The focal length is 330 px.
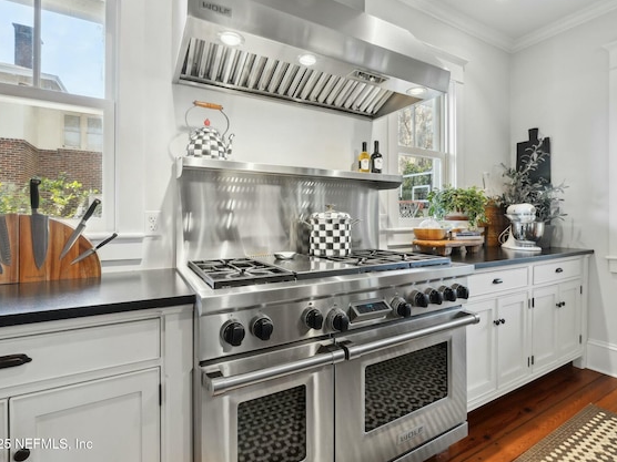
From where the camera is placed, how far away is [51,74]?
162 cm

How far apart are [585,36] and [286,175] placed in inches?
114

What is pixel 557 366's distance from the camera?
239 cm

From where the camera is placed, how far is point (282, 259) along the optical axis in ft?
5.78

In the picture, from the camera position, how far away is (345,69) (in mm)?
1621

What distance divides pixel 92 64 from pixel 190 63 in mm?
491

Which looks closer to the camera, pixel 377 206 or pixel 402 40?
pixel 402 40

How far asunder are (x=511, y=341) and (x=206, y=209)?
2010 millimetres

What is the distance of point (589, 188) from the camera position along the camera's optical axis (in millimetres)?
2669

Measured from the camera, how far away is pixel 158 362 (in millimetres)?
1103

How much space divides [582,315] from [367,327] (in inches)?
91.4

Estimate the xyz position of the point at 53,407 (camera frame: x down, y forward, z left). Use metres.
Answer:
(0.50, 0.98, 0.71)

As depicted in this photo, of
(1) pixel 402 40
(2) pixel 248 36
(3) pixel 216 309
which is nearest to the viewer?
(3) pixel 216 309

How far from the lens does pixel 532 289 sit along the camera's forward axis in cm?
218

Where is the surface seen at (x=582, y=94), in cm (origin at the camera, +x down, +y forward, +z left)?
(-116, 271, -232)

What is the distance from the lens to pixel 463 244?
227 centimetres

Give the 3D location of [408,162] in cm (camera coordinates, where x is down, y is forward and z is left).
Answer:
(-55, 264, -81)

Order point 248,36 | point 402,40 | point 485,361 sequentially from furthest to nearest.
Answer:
point 485,361, point 402,40, point 248,36

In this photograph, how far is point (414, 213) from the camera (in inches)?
104

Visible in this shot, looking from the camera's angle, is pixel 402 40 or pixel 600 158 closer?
pixel 402 40

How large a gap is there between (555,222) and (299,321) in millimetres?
2850

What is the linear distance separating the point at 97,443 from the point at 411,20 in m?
3.04

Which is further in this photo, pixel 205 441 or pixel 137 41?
pixel 137 41
